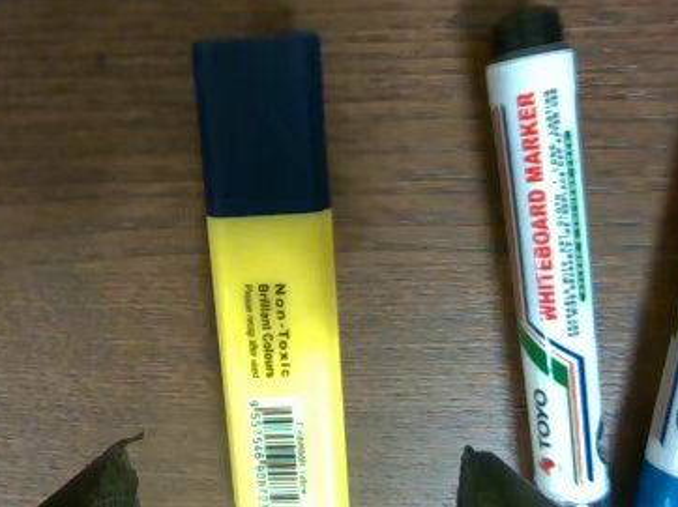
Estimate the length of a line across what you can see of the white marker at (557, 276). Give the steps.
Physical size: about 1.4 cm
Endpoints: (514, 280), (590, 274)
Size in the image = sqrt((590 - 514)^2 + (280 - 274)^2) = 76 px
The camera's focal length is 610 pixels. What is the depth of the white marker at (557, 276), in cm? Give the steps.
Distance = focal length * physical size / size in the image = 610 * 1.4 / 76 = 11.2 cm
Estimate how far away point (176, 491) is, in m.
0.15
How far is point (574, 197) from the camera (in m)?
0.12
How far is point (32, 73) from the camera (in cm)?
13.2
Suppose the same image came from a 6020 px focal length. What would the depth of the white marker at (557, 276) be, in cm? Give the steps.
Distance = focal length * physical size / size in the image = 6020 * 1.4 / 76 = 110.9 cm
